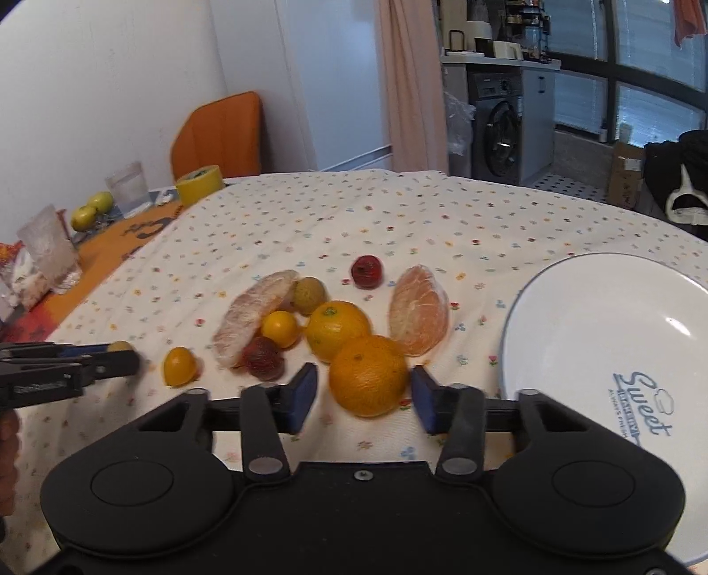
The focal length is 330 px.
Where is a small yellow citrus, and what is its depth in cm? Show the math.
Location: (281, 328)
Endpoints: (266, 317), (297, 338)
Size in the image = sqrt((297 - 266)^2 + (338 - 317)^2) = 37 px
Actual size: about 2.4 cm
Depth = focal length * actual size / size in the image = 330 * 2.4 / 37 = 21.4 cm
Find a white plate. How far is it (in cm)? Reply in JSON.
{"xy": [598, 322], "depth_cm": 17.3}
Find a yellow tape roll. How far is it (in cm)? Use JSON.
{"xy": [205, 180], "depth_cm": 44.8}
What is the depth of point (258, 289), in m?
0.233
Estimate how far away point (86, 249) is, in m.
0.462
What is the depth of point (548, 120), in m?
1.869
